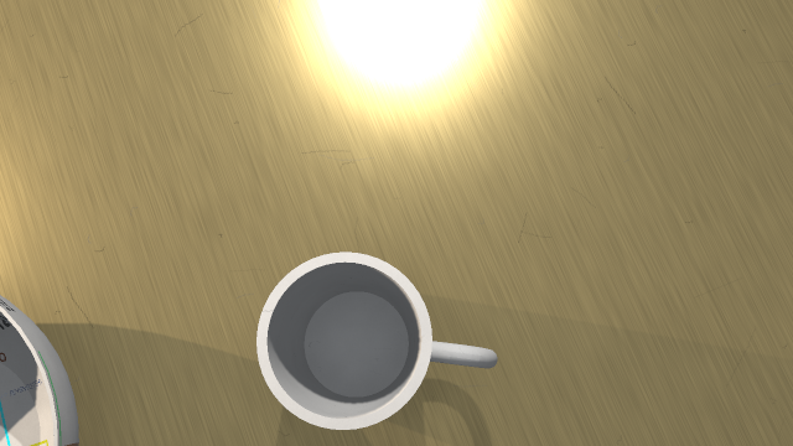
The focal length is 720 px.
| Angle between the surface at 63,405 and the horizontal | 86 deg |
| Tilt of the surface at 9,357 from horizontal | 35 deg |
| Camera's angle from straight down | 11 deg |
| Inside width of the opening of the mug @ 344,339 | 2.9 in |
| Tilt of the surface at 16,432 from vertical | 90 deg |
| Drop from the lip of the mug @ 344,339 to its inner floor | 4.0 in |
